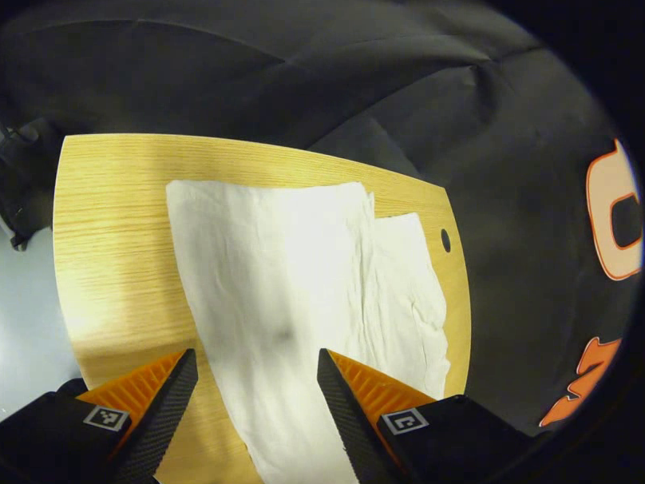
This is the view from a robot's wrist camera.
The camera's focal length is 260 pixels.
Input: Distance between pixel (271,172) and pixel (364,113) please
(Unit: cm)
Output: 50.4
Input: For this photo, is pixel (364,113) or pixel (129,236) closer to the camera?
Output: pixel (129,236)
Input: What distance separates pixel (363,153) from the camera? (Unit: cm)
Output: 68.1
